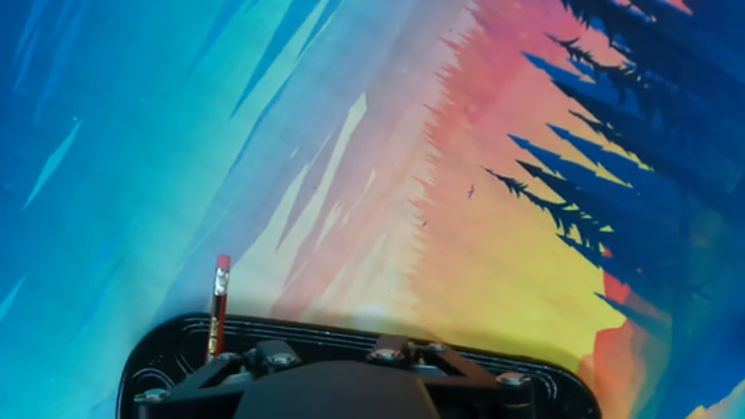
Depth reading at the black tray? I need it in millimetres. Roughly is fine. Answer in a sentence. The camera is separated from the black tray by 362mm.
